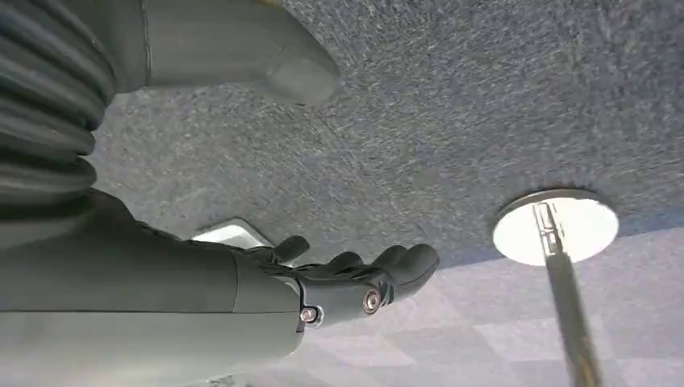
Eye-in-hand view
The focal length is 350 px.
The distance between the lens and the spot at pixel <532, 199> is 84.8 cm.
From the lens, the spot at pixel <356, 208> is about 104.8 cm away.
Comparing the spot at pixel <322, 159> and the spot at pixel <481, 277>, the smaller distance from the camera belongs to the spot at pixel <322, 159>.
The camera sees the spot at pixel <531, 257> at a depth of 93.7 cm.
